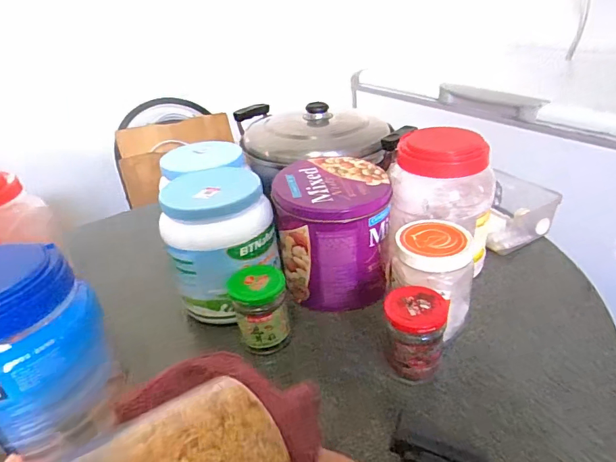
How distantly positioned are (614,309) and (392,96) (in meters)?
0.923

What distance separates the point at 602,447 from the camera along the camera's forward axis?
38.2 cm

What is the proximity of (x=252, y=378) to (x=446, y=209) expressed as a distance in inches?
13.52

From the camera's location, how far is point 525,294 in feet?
1.780

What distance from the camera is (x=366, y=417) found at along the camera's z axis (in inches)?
17.18

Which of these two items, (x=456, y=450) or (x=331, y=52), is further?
(x=331, y=52)

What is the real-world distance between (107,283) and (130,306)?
5.0 cm

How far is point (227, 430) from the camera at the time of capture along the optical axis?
0.816 ft

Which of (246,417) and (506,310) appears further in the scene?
(506,310)

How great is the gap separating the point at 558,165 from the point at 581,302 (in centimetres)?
67.4

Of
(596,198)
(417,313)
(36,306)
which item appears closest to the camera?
(36,306)

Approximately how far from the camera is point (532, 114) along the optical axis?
1040mm

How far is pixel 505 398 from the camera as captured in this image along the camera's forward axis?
1.424ft

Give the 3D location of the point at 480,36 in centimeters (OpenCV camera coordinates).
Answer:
(68.3, -76.8, 166.6)

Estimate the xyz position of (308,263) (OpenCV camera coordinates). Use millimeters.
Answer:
(1, 41, 541)

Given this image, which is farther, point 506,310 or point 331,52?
point 331,52

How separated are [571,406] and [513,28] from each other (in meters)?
1.543

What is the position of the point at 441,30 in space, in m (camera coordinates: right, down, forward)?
(0.550, -0.824, 1.744)

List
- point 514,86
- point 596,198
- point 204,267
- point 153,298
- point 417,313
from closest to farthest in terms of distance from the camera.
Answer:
point 417,313 → point 204,267 → point 153,298 → point 596,198 → point 514,86

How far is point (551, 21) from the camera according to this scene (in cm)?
142.5

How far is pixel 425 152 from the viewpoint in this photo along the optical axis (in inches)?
21.44

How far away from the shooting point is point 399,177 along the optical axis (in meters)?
0.562

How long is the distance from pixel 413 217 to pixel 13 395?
45.2cm
